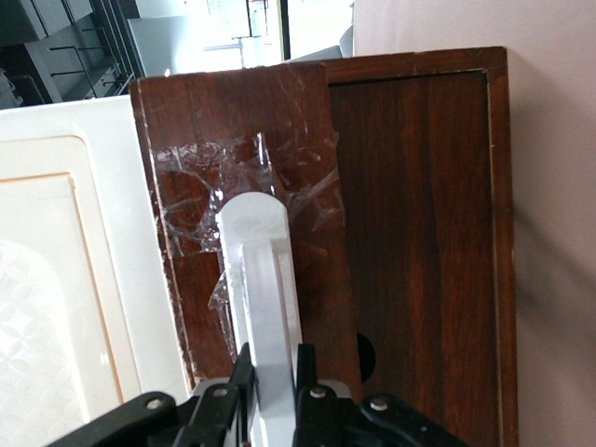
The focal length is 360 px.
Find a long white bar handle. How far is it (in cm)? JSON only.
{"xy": [264, 270], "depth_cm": 14.0}
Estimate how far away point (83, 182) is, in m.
0.195
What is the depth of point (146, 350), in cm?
21.6
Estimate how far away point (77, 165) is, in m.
0.194
